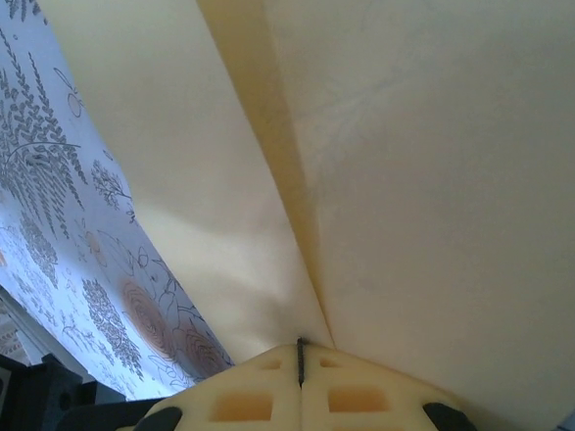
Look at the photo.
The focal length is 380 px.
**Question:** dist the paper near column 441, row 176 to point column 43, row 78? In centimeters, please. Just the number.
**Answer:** 14.5

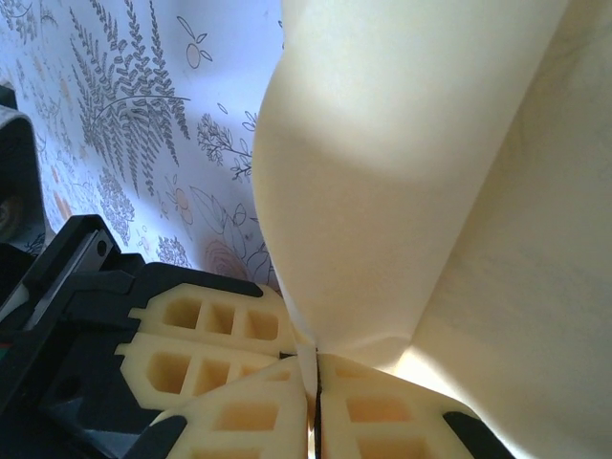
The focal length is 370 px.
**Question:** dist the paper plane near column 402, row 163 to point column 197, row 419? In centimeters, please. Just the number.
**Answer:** 5.7

